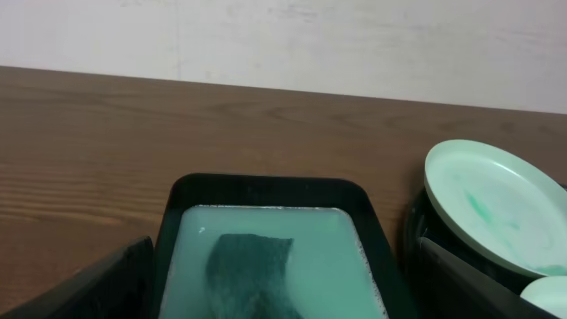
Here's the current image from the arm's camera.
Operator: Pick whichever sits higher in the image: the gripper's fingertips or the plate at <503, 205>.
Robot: the plate at <503, 205>
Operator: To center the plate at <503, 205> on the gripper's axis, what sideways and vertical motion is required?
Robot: 253mm right; 158mm down
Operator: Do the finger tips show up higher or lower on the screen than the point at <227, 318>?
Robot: higher
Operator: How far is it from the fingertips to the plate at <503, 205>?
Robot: approximately 375mm
